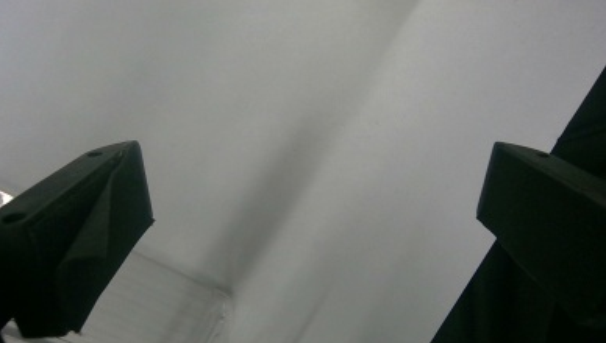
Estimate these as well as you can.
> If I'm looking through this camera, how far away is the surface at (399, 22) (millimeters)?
Around 173 mm
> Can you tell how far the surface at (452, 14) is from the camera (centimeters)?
Around 17.7 cm
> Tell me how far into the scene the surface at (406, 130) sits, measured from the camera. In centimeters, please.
Around 18.1 cm
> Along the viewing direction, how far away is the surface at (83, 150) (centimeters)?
Around 15.7 cm
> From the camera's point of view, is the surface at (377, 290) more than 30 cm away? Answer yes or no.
No
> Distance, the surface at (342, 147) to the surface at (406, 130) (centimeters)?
Around 3.6 cm
